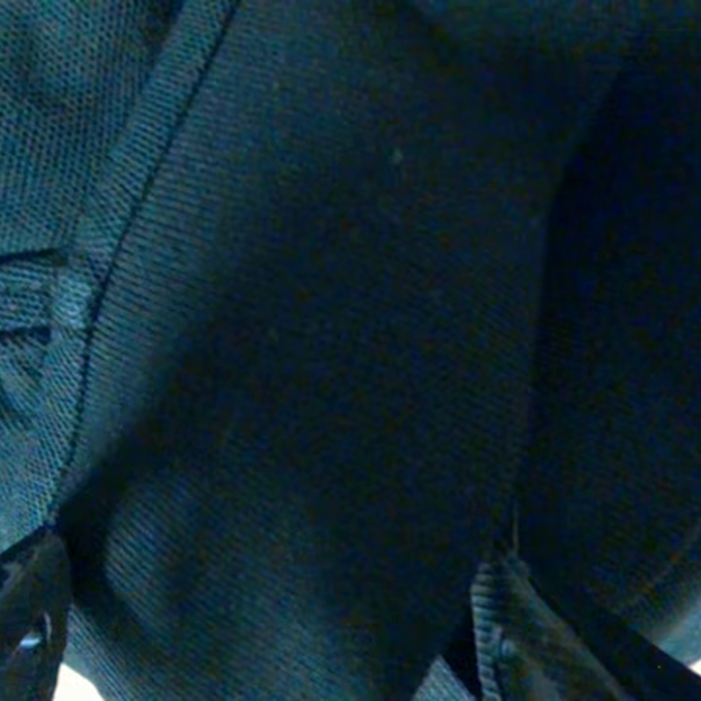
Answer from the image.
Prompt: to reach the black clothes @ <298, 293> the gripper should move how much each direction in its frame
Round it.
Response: Right by 0.00 meters, up by 0.04 meters, forward by 0.01 meters.

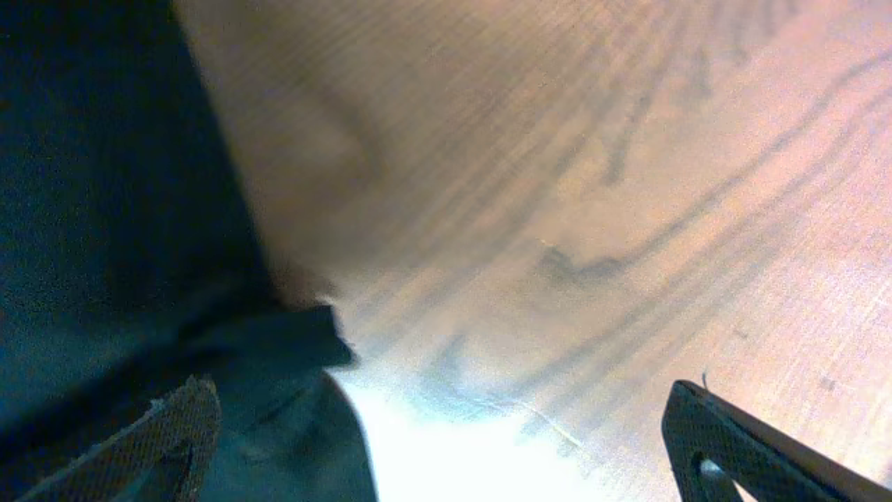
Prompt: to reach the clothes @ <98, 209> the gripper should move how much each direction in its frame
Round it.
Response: Left by 0.11 meters, up by 0.02 meters, forward by 0.06 meters.

